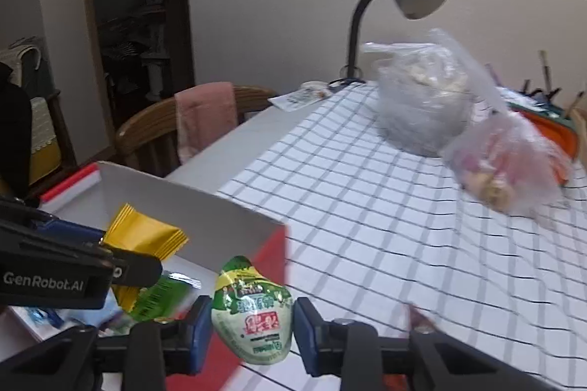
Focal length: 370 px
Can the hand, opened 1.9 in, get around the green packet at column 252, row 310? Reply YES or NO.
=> YES
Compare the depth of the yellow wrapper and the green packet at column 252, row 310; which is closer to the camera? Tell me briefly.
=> The green packet is closer to the camera.
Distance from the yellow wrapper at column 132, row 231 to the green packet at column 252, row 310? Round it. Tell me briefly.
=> It's about 4 in.
